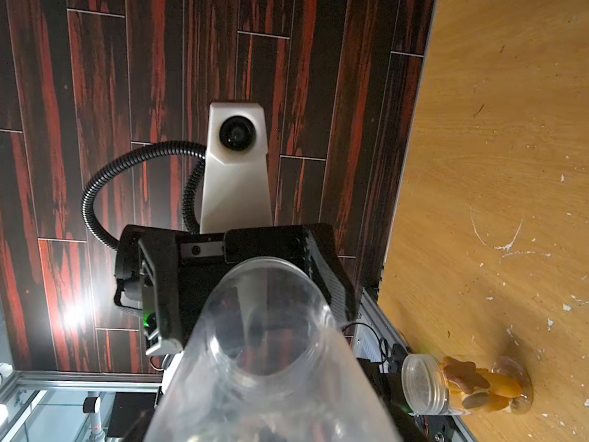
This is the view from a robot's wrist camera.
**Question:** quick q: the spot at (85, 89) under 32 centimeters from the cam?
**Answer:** No

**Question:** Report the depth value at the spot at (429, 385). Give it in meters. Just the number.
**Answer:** 0.390

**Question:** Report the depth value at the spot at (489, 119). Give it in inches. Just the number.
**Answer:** 19.9

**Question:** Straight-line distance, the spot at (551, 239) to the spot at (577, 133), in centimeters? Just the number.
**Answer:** 10.7

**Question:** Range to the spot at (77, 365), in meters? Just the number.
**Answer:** 0.834

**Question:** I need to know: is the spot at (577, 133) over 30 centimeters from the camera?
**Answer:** Yes

